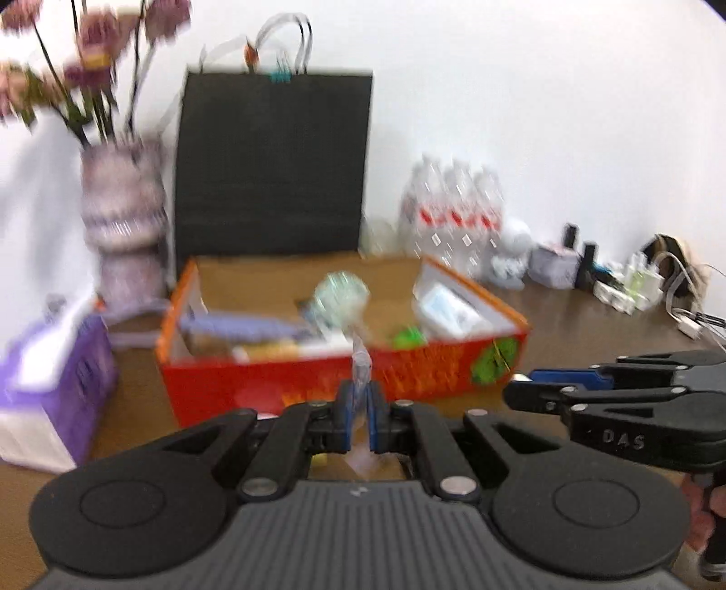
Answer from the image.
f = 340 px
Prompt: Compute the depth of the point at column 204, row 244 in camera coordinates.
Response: The point at column 204, row 244 sits about 0.404 m away.

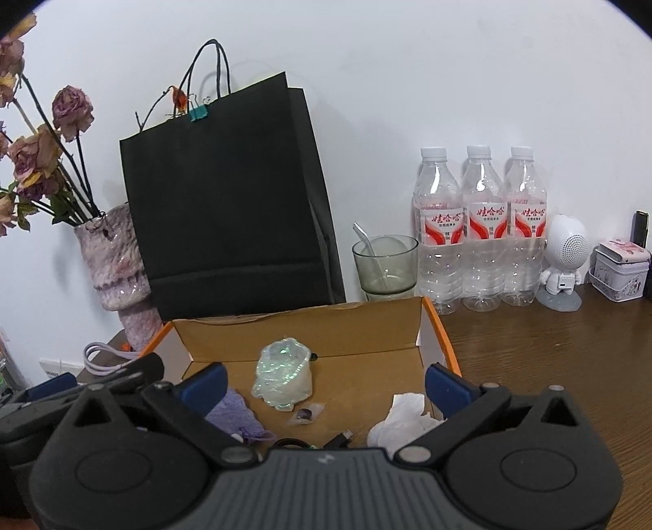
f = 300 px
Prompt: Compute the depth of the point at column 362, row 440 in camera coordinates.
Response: The point at column 362, row 440 sits about 0.254 m away.

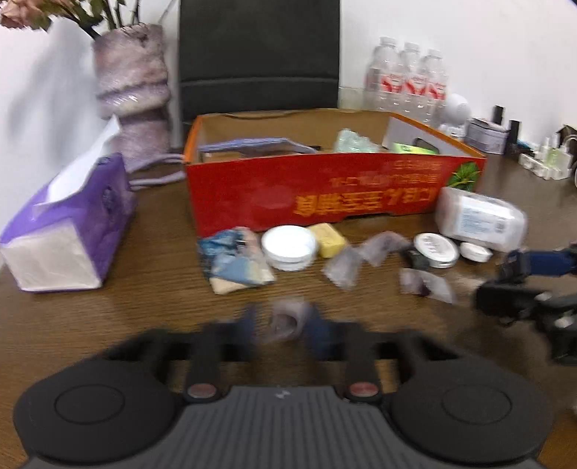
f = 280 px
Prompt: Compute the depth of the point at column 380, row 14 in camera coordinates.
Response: The point at column 380, row 14 sits about 0.424 m away.

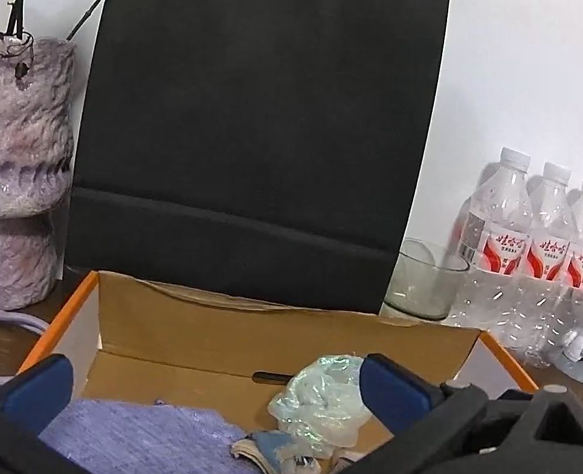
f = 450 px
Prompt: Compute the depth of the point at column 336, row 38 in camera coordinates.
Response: The point at column 336, row 38 sits about 0.302 m away.

